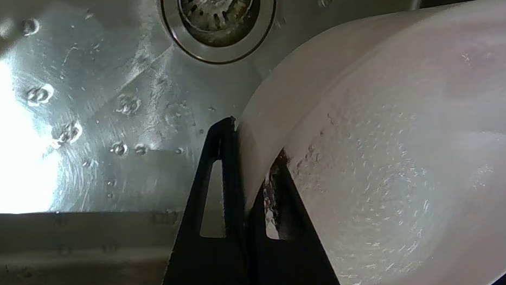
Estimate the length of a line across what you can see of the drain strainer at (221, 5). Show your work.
Physical size ~ 11.5 cm
Edge pixels: (161, 5), (274, 5)
Size in the image = 274 - 161 = 113 px
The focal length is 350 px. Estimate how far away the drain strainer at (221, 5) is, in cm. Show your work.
Distance from the camera = focal length * physical size / size in the image = 350 * 11.5 / 113 = 35.6 cm
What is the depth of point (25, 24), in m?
0.290
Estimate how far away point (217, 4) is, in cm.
34.1
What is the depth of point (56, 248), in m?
0.344
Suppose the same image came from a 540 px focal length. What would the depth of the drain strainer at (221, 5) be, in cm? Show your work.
Distance from the camera = focal length * physical size / size in the image = 540 * 11.5 / 113 = 55.0 cm
